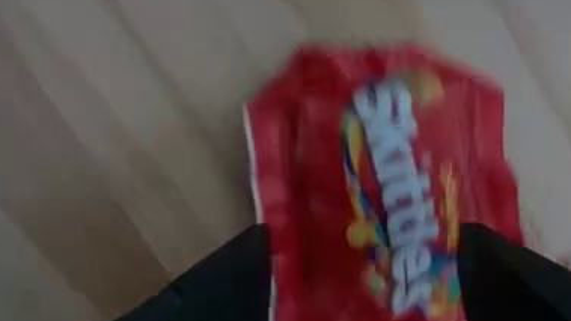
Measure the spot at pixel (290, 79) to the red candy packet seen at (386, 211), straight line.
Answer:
1.6in
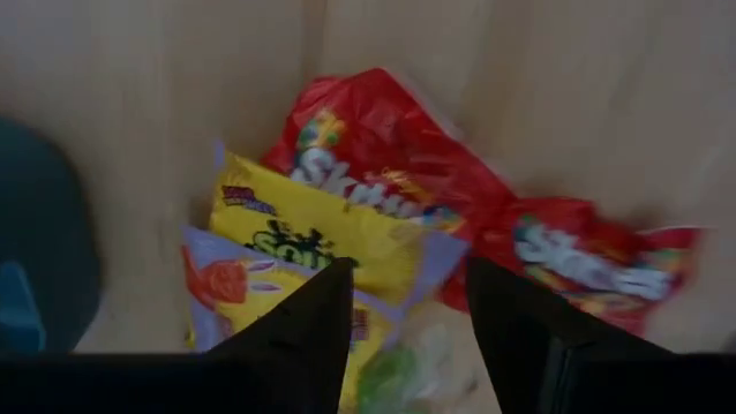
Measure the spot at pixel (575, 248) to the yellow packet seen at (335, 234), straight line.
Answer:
3.0in
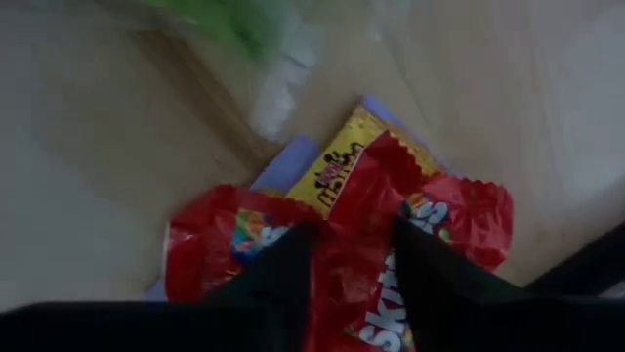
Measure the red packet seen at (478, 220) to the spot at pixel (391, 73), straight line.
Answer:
2.0in
